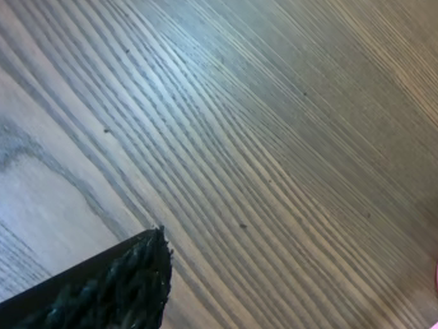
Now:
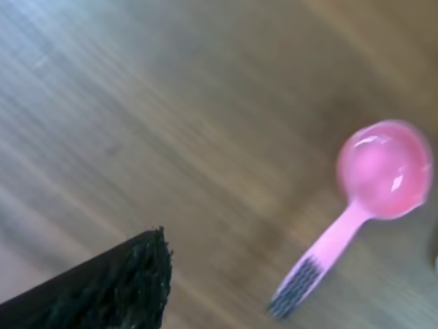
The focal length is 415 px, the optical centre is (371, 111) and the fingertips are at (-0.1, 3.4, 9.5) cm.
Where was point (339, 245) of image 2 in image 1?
out of view
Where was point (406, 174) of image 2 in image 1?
out of view
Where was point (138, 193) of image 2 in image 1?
[259, 267]
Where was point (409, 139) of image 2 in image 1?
out of view
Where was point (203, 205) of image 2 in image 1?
[311, 288]
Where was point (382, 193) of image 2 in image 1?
out of view
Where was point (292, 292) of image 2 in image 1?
out of view
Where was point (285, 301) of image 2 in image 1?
out of view
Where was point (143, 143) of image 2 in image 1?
[270, 222]
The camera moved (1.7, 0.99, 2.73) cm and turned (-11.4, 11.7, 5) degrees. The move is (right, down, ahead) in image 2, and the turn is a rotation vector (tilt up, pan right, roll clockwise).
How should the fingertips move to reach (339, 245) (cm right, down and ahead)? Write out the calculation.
Same point in image 1: out of view, so can't triangulate
Depth ≈ 29.1 cm
Right of the camera = (x - centre x) × depth / focal length = (339 - 371) × 29.1 / 415 = -2.2 cm
Down from the camera = (y - centre y) × depth / focal length = (245 - 111) × 29.1 / 415 = 9.4 cm
From the fingertips = (right, down, depth) - fingertips = (-2.2, 9.4, 29.1) - (-0.1, 3.4, 9.5) = (-2.1, 6.0, 19.6) cm
Is that point where the fingertips would close? no
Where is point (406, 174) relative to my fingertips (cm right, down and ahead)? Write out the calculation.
Same point in image 1: out of view, so can't triangulate
Depth ≈ 34.3 cm
Right of the camera = (x - centre x) × depth / focal length = (406 - 371) × 34.3 / 415 = 2.9 cm
Down from the camera = (y - centre y) × depth / focal length = (174 - 111) × 34.3 / 415 = 5.2 cm
From the fingertips = (right, down, depth) - fingertips = (2.9, 5.2, 34.3) - (-0.1, 3.4, 9.5) = (3.0, 1.8, 24.8) cm
Is that point where the fingertips would close? no
